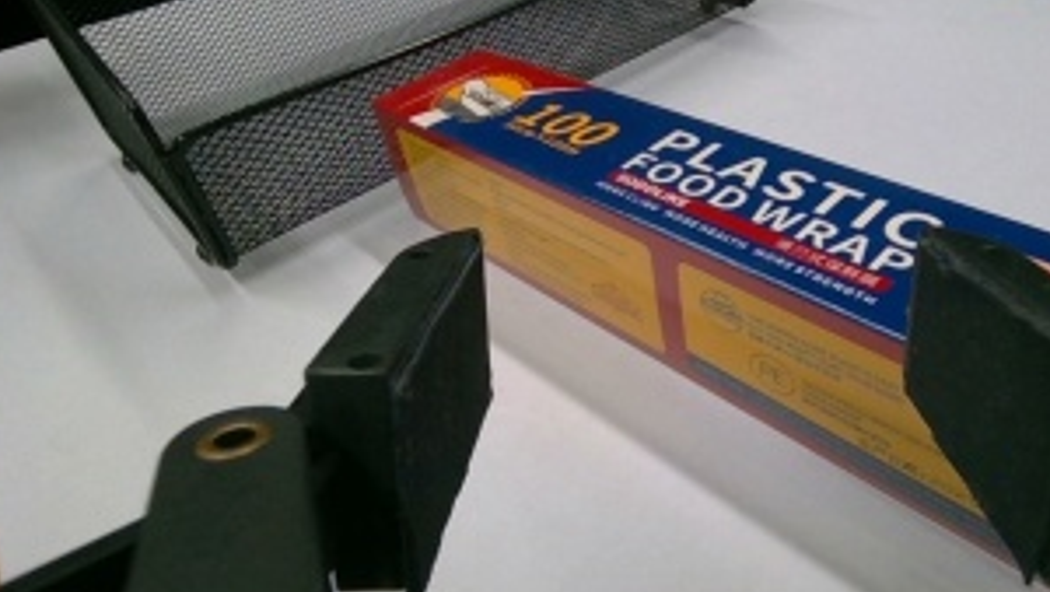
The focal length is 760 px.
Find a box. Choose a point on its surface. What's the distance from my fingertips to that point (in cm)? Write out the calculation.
Where the fingertips would meet: pixel (692, 271), depth ≈ 11.2 cm
Box: pixel (729, 246), depth ≈ 18.4 cm
Ahead = object depth - fingertip depth = 18.4 - 11.2 = 7.2 cm
Right of the fingertips ≈ 1.5 cm
Down from the fingertips ≈ -0.2 cm
Straight-line distance = √(ahead² + right² + down²) = √(7.2² + 1.5² + (-0.2)²) = 7.4 cm
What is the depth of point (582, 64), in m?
0.36
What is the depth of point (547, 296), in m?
0.26
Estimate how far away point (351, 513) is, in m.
0.07
